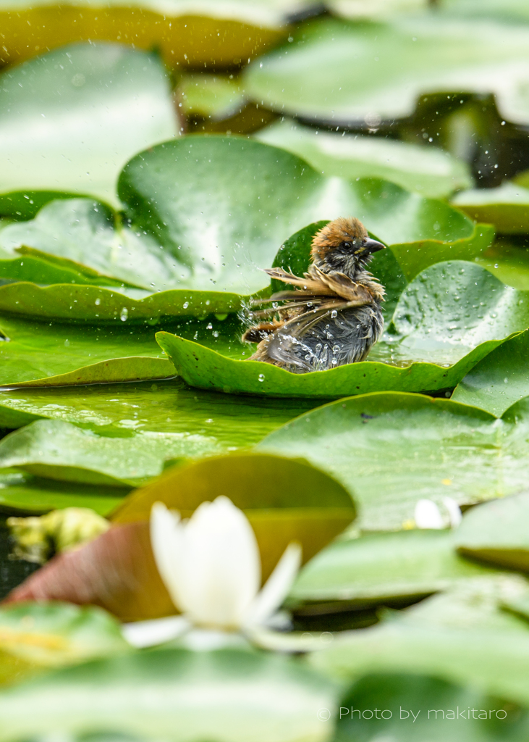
At its longest, the white petal at [219, 564] measures roughly 4.2cm.
A gripper closing on the white petal at [219, 564] needs an opening of about 2.4cm.
The depth of the water lily flower at [214, 569] is 38.6cm.
